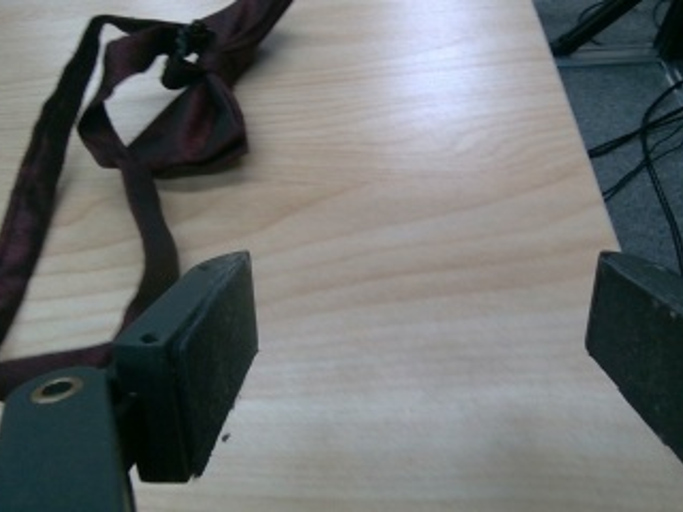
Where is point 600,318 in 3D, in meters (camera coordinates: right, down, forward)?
(0.052, 0.013, 0.088)

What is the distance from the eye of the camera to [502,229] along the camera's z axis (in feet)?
0.537

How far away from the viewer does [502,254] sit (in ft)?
0.518

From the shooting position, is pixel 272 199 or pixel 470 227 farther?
pixel 272 199

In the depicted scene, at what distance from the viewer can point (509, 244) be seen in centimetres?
16.0

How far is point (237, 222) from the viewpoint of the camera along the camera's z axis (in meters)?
0.184

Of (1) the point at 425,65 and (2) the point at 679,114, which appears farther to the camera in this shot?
(2) the point at 679,114

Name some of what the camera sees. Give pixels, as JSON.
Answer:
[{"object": "bow tie", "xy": [176, 120]}]

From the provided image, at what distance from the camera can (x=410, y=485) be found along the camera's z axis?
0.124 meters

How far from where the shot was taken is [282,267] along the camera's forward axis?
170mm

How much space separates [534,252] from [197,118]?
14.4 centimetres

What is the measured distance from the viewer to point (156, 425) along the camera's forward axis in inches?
2.75

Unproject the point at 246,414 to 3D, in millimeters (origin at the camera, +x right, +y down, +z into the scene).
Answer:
(-28, 48, 142)

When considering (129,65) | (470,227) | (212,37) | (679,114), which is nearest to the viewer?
(470,227)

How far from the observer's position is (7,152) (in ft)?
0.745

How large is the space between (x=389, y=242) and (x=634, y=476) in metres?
0.102

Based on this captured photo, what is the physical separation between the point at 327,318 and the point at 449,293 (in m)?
0.042

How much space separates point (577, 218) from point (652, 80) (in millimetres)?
1250
